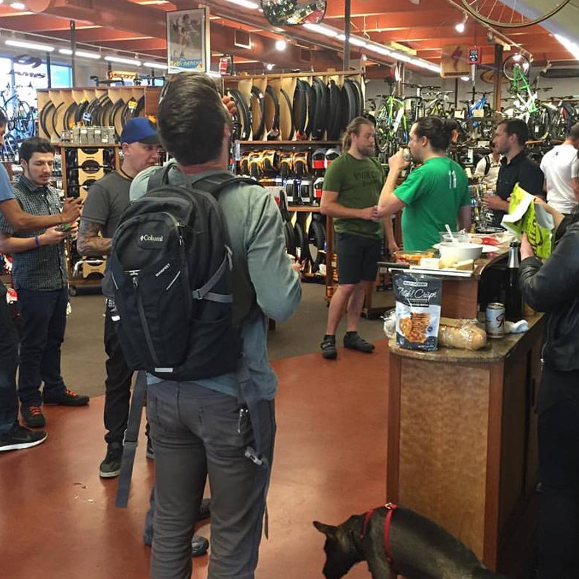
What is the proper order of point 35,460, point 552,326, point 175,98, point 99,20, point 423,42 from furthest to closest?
point 423,42 > point 99,20 > point 35,460 > point 552,326 > point 175,98

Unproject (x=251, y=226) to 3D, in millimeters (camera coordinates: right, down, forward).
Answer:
(-99, -163, 1917)

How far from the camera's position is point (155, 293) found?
72.4 inches

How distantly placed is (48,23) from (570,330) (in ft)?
50.4

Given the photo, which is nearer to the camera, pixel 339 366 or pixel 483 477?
pixel 483 477

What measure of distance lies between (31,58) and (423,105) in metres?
8.76

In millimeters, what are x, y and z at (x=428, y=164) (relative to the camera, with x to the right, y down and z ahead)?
(820, -739, 4413)

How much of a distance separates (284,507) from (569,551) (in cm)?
132

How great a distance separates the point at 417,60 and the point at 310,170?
1264cm

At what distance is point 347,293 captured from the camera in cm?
571

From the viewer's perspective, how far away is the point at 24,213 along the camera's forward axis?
3806 mm

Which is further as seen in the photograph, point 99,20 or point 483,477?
point 99,20

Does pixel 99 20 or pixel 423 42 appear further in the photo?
pixel 423 42

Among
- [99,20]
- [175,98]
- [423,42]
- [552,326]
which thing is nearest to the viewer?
[175,98]

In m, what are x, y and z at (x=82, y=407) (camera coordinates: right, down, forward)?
(-1.28, 0.73, 4.64)

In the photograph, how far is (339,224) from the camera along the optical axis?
576cm

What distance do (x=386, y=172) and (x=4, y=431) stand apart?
5500 millimetres

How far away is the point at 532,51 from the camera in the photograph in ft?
63.2

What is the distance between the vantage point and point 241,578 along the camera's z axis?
2.02m

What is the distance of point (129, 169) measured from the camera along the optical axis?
11.3ft

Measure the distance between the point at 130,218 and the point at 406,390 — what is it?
4.16 feet

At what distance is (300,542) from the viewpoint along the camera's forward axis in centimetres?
309

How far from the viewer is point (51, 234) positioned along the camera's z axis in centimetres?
399
